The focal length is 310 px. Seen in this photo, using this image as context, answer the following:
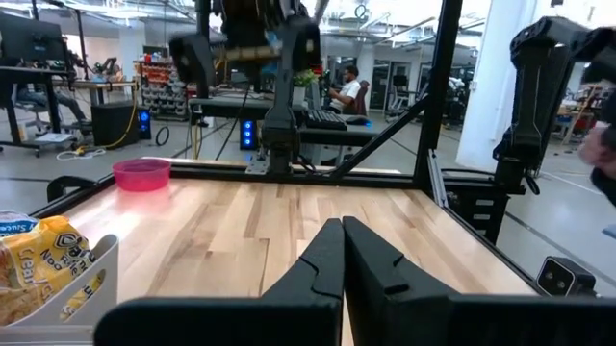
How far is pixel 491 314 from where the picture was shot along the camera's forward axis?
0.116 feet

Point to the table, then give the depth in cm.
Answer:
(279,231), 52.9 cm

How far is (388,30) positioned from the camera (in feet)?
14.830

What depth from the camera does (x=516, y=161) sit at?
782 millimetres

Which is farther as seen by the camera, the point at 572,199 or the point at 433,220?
the point at 572,199

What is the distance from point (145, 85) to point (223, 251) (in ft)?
17.178

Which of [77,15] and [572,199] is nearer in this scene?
[572,199]

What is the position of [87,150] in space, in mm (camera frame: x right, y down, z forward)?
(-2763, -317, 3814)

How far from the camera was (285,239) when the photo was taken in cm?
50.4

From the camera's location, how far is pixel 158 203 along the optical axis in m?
0.606

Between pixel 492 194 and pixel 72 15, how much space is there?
224.93 inches

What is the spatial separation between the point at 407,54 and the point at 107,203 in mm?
4763

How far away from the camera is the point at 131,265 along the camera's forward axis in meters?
0.407

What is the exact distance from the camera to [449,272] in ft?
1.453

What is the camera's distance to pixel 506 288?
41.4 cm

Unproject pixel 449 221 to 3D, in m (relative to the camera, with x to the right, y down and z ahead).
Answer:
(0.276, 0.091, 0.617)

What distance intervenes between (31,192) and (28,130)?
1.774 m

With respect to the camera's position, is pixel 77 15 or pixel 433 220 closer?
pixel 433 220
